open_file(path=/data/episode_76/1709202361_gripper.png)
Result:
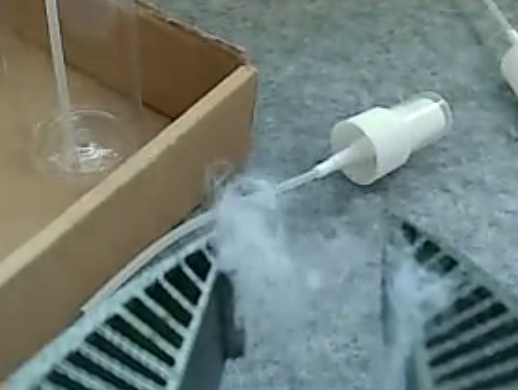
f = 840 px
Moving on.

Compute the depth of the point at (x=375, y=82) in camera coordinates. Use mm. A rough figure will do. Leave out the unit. 322
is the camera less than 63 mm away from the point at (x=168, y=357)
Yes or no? no
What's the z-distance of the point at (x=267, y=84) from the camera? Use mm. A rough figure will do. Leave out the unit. 318
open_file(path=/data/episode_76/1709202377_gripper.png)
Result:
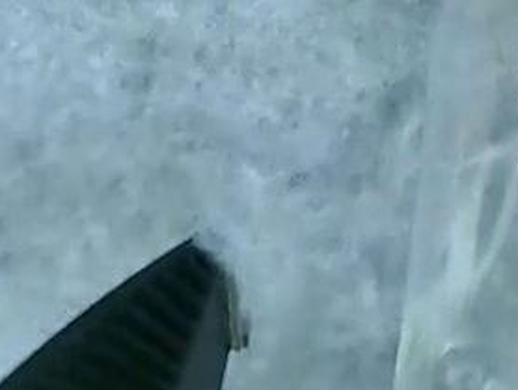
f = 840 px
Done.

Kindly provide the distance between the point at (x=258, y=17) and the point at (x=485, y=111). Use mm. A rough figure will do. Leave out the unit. 44
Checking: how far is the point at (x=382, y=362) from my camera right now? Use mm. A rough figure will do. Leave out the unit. 188
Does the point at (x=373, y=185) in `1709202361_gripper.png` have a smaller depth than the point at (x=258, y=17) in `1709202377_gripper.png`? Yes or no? no
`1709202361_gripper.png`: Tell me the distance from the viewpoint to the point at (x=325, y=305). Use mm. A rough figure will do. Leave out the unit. 250
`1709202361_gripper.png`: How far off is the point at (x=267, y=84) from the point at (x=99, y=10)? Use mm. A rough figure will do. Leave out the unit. 94
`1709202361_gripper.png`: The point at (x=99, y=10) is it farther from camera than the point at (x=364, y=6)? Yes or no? no
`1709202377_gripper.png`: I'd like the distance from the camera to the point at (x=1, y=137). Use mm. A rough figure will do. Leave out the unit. 167
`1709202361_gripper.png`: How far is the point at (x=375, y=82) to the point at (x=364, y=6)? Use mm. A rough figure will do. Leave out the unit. 52
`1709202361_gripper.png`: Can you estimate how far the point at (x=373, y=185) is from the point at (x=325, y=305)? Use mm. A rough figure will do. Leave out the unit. 53
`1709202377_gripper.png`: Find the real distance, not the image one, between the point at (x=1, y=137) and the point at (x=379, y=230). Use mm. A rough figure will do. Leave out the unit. 77
